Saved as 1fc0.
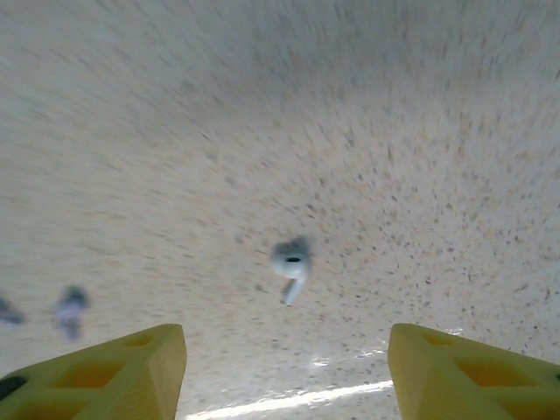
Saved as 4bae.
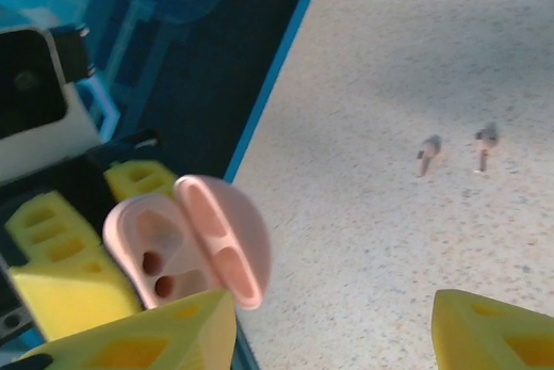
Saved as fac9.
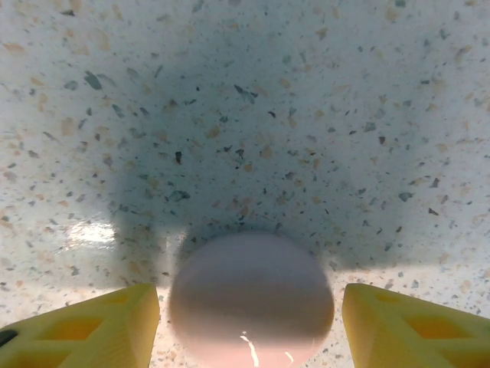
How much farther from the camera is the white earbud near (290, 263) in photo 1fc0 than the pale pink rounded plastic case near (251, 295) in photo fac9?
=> 11.4 cm
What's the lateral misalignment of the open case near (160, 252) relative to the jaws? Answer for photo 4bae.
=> 5.3 cm to the left
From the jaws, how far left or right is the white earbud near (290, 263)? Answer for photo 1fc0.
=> 0.4 cm to the right
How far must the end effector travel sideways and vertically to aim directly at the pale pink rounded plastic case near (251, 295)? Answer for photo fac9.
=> 0.0 cm to the right / 0.8 cm up
